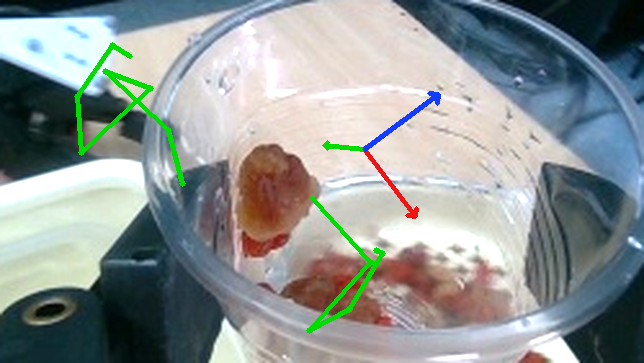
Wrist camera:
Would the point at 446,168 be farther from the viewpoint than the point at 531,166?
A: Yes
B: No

A

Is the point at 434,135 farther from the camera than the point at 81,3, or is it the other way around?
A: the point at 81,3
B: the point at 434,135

A

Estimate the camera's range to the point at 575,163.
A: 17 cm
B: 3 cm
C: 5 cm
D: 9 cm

D

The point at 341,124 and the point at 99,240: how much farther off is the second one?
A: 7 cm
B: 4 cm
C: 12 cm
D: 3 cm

C

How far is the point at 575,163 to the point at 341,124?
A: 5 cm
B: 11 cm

A

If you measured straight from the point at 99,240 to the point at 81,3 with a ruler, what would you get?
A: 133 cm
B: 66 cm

A

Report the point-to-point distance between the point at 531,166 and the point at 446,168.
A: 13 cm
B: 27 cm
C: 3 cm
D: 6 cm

C

